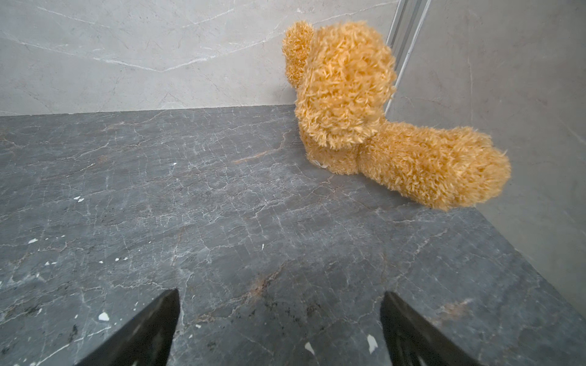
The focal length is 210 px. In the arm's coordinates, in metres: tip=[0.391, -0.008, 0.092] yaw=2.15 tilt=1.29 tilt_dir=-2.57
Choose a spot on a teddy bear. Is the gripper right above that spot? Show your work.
Teddy bear: pixel (444, 168)
Spot straight below the gripper: (280, 346)
Offset right in the picture ≈ 0.136 m
Offset up in the picture ≈ 0.101 m
Picture right, in the arm's axes = (cos(yaw), sin(yaw)) = (cos(2.15), sin(2.15)) = (-0.547, 0.837)
Picture up, in the arm's axes = (-sin(yaw), cos(yaw)) = (-0.837, -0.547)
Move = offset right × picture right + offset up × picture up = 0.136 × (-0.547, 0.837) + 0.101 × (-0.837, -0.547) = (-0.159, 0.059) m
Target = tip + move = (0.391, -0.008) + (-0.159, 0.059) = (0.232, 0.051) m
Distance to move = √((-0.159)² + 0.059²) = 0.170 m
Lined up (within 0.02 m)? 0.170 ≥ 0.02, so no
